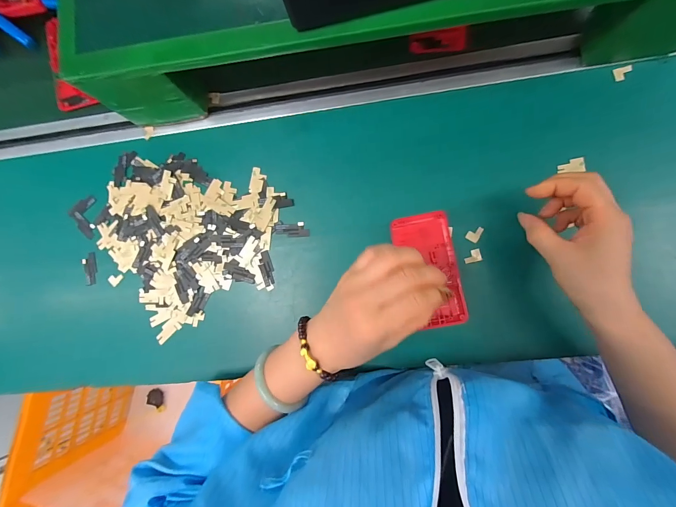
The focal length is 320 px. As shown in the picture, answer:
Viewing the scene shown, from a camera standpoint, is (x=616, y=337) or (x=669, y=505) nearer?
(x=669, y=505)

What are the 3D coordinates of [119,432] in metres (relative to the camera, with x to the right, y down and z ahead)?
(-0.711, 0.581, 1.058)

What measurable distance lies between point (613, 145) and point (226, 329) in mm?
877

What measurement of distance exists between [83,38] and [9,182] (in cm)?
52.3

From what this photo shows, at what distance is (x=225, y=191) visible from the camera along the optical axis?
0.39 m

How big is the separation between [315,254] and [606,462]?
0.30 metres

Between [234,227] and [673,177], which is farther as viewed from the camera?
[673,177]

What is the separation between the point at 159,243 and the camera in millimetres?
391

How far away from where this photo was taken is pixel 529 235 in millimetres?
289

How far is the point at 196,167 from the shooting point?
39.6 centimetres

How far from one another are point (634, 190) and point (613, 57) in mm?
547

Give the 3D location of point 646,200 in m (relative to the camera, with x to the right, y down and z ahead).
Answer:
(0.677, -0.117, 0.714)

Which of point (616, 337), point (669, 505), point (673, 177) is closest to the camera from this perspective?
point (669, 505)

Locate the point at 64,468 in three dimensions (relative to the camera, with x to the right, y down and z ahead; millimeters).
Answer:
(-751, 590, 893)

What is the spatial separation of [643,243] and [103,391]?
1501mm

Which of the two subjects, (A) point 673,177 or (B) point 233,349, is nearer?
(B) point 233,349

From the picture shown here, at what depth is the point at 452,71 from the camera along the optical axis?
387 mm

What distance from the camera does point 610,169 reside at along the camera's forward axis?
0.74 metres

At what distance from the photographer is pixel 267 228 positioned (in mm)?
380

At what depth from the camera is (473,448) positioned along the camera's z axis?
0.20 metres

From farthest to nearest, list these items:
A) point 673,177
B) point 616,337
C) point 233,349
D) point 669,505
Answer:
point 673,177, point 233,349, point 616,337, point 669,505

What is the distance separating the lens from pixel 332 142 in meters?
0.45

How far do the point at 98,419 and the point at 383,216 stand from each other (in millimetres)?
1087
